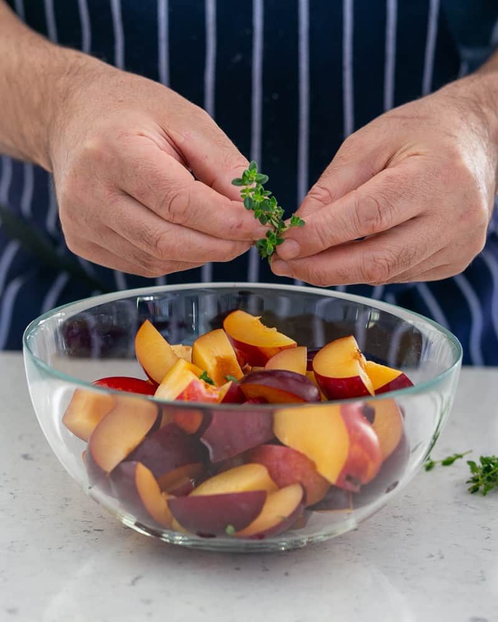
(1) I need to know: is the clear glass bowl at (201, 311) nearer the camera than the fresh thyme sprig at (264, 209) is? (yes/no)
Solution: no
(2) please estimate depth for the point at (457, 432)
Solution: 0.836 meters
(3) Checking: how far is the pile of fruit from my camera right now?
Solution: 0.588 meters
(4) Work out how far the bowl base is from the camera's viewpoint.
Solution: 0.621 meters
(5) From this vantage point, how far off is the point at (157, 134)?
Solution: 0.721 meters
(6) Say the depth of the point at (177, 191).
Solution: 0.692 meters
